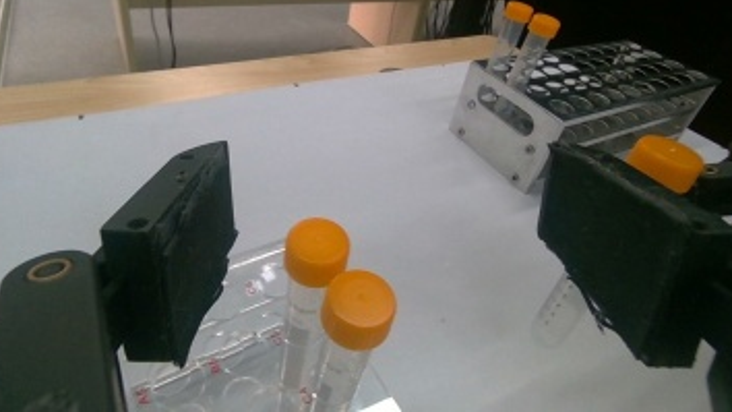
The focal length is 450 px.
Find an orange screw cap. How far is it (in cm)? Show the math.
Pixel: (358, 313)
Opposite edges: (347, 348), (369, 273)
Size in the image = √((369 - 347)² + (348 - 273)²) = 78 px
Physical size ≈ 2.2 cm
Distance from the camera = focal length × physical size / size in the image = 450 × 2.2 / 78 = 12.7 cm
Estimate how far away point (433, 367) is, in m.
0.244
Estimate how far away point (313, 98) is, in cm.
45.1
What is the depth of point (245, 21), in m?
2.375
